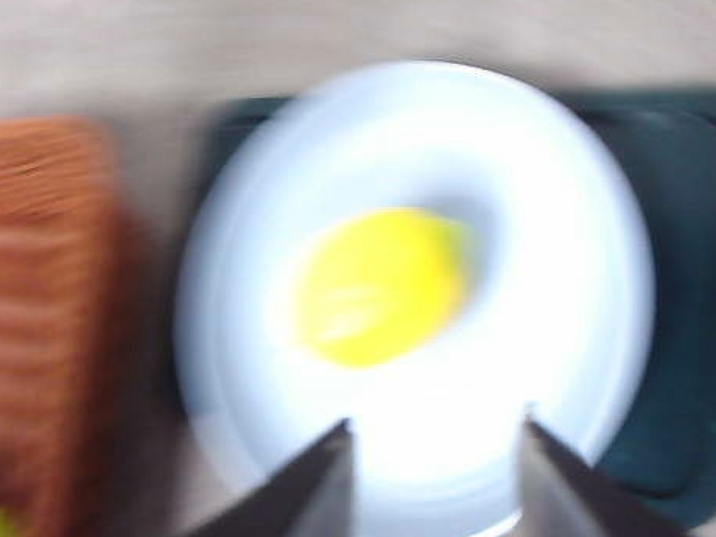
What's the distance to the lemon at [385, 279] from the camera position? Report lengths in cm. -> 24.7 centimetres
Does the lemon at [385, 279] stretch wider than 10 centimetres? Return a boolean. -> False
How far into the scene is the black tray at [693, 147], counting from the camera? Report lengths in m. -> 0.262 metres
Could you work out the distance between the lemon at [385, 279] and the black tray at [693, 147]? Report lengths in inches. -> 4.9 inches
